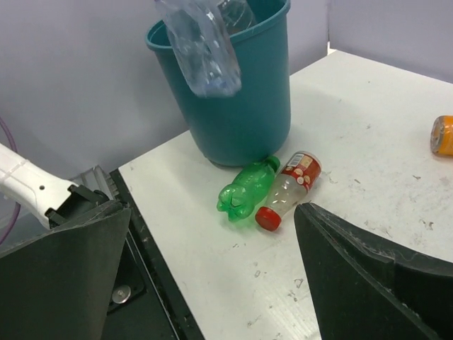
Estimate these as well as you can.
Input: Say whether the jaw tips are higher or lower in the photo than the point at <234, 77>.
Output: lower
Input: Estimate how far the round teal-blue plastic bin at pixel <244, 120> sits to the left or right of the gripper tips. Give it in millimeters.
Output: right by 51 mm
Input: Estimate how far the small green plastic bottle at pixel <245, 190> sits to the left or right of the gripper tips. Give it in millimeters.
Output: right by 50 mm
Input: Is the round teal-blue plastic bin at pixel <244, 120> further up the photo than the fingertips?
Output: yes
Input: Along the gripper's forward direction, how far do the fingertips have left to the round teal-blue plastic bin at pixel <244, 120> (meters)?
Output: ~0.313 m
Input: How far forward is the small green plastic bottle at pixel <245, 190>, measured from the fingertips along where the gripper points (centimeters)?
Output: ~21.3 cm
